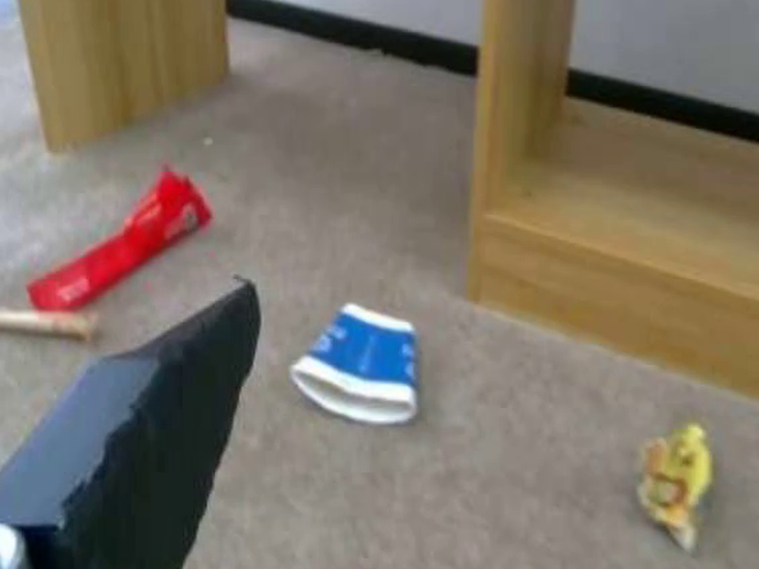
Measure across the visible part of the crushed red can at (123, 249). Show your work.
Physical span ≈ 20.6 cm
Endpoints: (53, 309), (195, 188)
Span in pixels = √((195 − 53)² + (309 − 188)²) = 187 px
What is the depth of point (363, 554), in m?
0.505
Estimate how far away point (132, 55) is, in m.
1.049
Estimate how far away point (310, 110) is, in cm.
115.4
